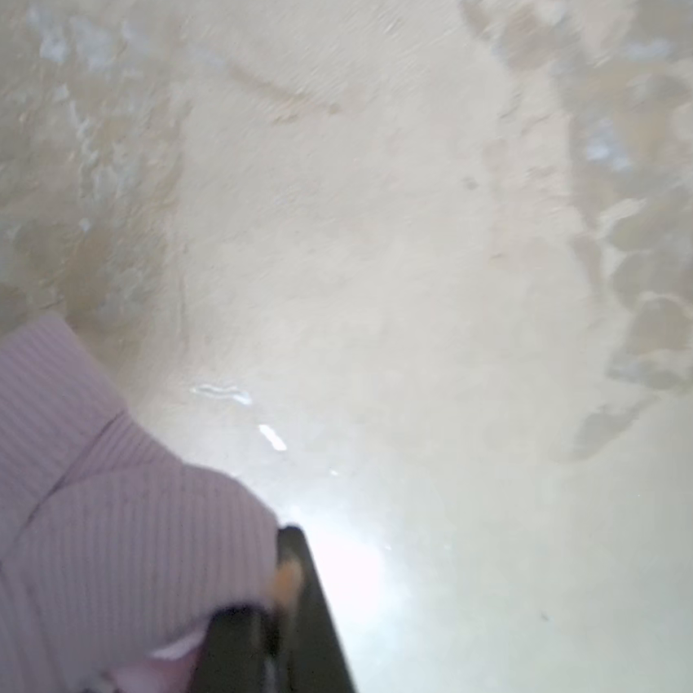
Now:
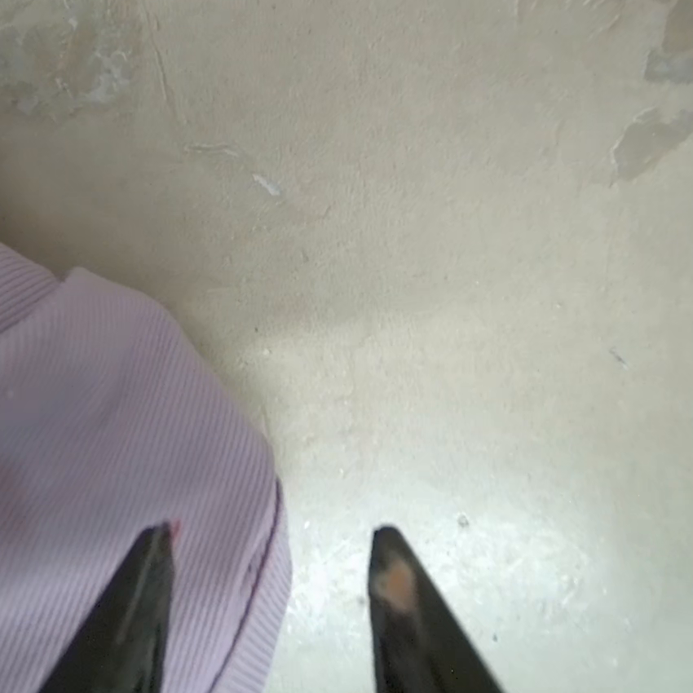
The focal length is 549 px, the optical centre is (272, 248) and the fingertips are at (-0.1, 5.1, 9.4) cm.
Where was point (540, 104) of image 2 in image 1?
[526, 386]
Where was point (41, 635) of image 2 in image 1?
out of view
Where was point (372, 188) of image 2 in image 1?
[372, 451]
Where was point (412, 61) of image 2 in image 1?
[429, 329]
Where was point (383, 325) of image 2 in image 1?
[361, 584]
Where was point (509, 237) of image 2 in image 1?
[481, 506]
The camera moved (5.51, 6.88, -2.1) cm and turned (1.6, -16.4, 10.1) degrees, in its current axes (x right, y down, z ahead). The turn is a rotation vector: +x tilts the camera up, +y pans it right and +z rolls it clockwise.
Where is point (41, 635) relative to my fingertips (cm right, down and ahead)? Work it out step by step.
Match in image 1: out of view, so can't triangulate
Depth ≈ 11.1 cm
Right of the camera ≈ -4.6 cm
Down from the camera ≈ 7.3 cm
Offset = (right, down, depth) - fingertips = (-4.6, 7.3, 11.1) - (-0.1, 5.1, 9.4) = (-4.5, 2.2, 1.7) cm
Between the fingers? no
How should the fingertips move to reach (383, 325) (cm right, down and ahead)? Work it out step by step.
Match in image 1: (361, 584)
Lens distortion: small
With the camera's turn undone = (361, 584) rotated by (-1.6, 16.4, -10.1) degrees = (608, 607)
Shift in y = 607 - 325 = 282 px
Pixels from centre = 607 - 248 = 359 px
Depth = (focal length * move down - pixels from centre * move ahead) / shift = (549 * 6.88 - 359 * (-2.1)) / 282 = (3777.12 - (-753.9)) / 282 = 4531.02 / 282 = 16.1 cm
Right of the camera ≈ 3.3 cm
Down from the camera ≈ 2.1 cm
Offset = (right, down, depth) - fingertips = (3.3, 2.1, 16.1) - (-0.1, 5.1, 9.4) = (3.4, -3.0, 6.7) cm
Between the fingers? no
